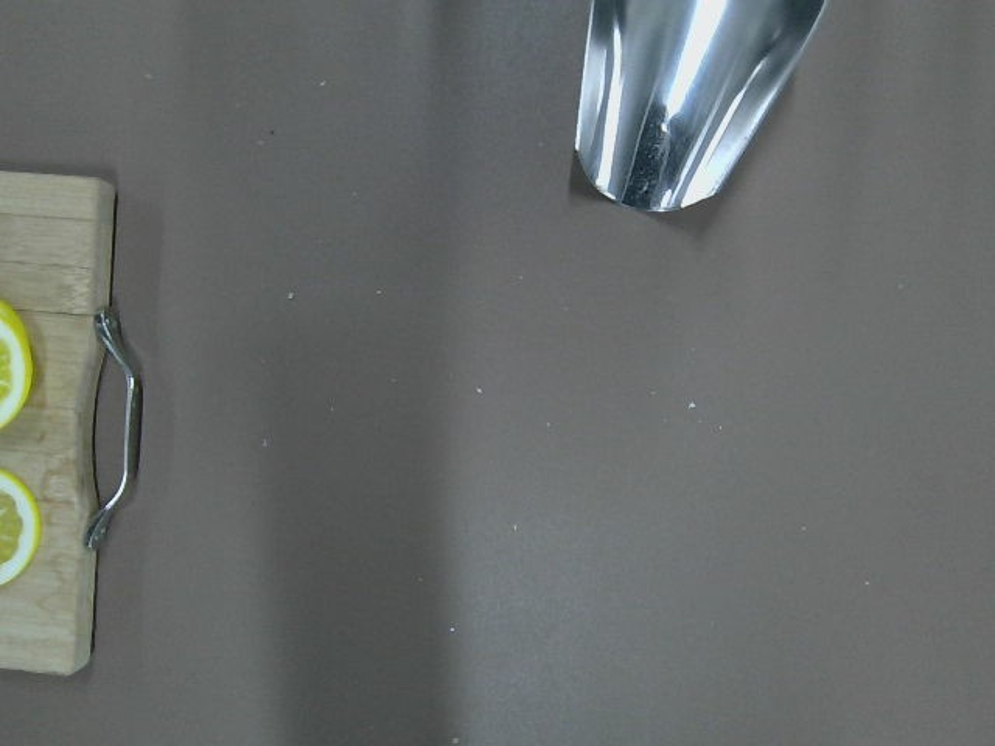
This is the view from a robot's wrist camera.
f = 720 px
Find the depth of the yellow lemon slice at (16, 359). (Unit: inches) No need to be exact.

13 inches

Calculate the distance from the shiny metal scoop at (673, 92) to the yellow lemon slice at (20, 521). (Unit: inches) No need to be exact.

14 inches

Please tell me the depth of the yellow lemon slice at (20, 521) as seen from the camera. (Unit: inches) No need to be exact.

13 inches

